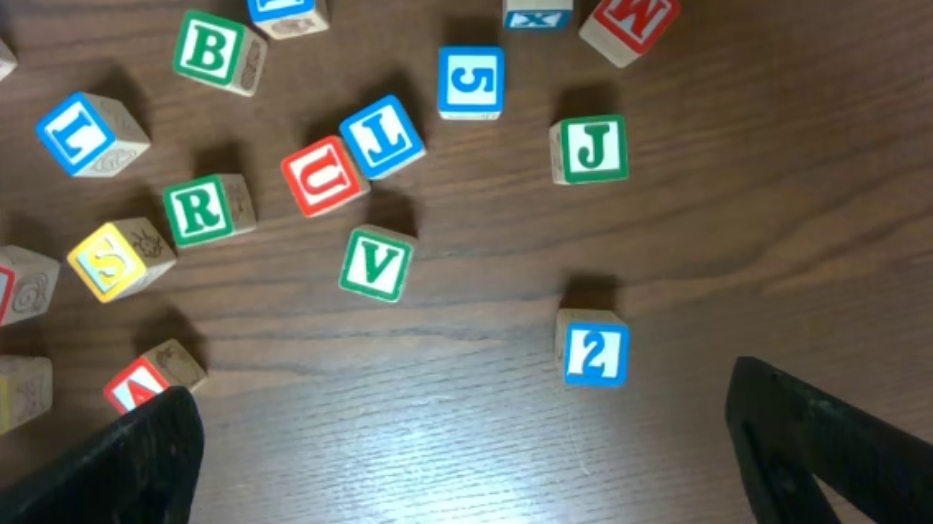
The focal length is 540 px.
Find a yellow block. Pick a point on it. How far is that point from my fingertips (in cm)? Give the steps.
Where the fingertips would meet: at (445, 421), depth ≈ 9.5 cm
Yellow block: at (107, 262), depth ≈ 25.8 cm
Ahead = object depth - fingertip depth = 25.8 - 9.5 = 16.3 cm
Right of the fingertips ≈ -16.5 cm
Down from the fingertips ≈ -1.7 cm
Distance = √(ahead² + right² + down²) = √(16.3² + (-16.5)² + (-1.7)²) = 23.3 cm
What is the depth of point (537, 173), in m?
0.278
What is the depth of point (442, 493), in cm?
29.3
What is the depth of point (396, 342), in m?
0.287
